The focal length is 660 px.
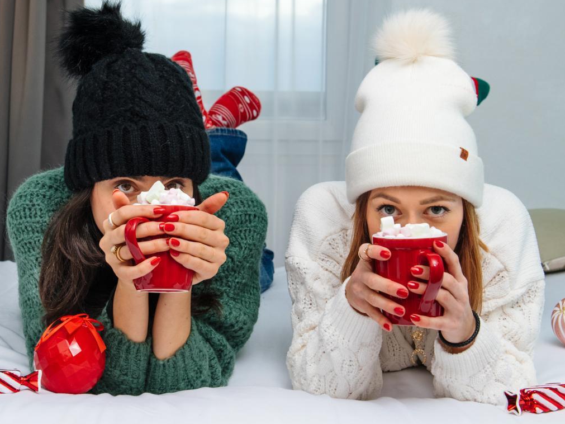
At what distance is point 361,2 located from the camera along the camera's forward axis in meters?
2.64

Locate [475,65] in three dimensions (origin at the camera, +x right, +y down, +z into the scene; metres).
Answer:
(0.80, -0.61, 2.74)

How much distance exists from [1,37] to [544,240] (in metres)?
2.13

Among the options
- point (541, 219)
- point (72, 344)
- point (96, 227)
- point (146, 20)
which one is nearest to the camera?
point (72, 344)

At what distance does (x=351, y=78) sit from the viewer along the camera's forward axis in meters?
2.67

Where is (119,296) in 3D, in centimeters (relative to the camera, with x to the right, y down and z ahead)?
(-25, 13, 102)

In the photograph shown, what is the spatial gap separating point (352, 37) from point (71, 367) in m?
2.01

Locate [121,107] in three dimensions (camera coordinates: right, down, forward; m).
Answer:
(-0.26, -0.17, 1.06)

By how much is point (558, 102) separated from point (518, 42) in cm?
31

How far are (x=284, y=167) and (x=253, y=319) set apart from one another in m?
1.51

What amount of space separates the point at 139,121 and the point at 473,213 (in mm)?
574

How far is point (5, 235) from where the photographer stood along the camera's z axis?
2637 millimetres

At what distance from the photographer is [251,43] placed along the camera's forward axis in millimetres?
2684

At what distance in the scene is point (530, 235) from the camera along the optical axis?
1.24 metres

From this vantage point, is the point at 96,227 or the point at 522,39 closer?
the point at 96,227

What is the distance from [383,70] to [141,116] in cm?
42

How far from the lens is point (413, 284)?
0.82 metres

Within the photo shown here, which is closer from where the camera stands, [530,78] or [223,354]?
[223,354]

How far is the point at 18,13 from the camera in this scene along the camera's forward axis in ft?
8.52

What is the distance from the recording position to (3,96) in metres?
2.63

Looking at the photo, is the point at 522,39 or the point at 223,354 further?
the point at 522,39

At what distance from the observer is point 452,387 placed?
101 centimetres

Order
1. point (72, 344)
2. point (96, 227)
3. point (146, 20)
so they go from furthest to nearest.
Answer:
point (146, 20)
point (96, 227)
point (72, 344)
